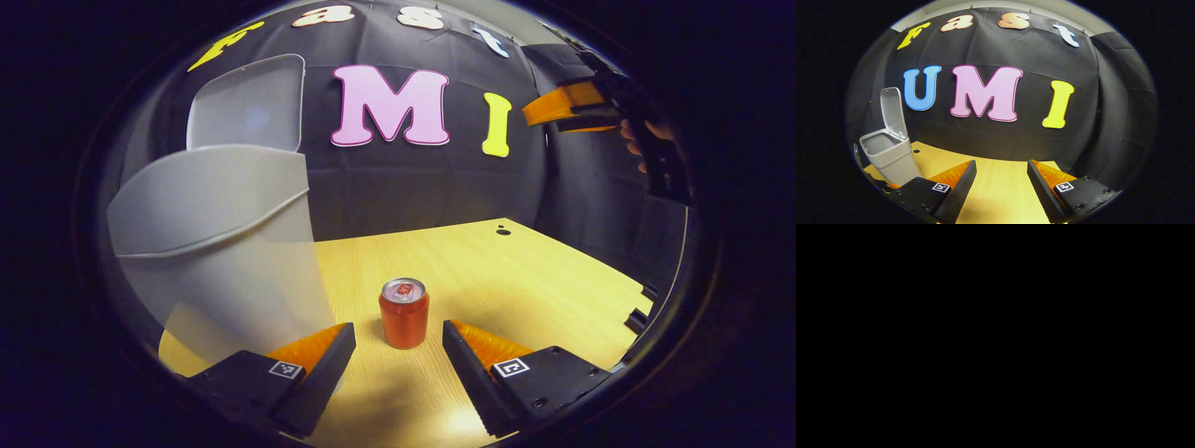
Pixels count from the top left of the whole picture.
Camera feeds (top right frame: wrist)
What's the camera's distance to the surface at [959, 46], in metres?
0.456 m
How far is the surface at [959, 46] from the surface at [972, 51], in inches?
3.9 in
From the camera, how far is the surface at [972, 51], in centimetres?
46.3 cm
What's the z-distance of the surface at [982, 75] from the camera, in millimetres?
488 mm
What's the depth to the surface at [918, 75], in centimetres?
48.8 cm
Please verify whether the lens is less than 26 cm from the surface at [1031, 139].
No
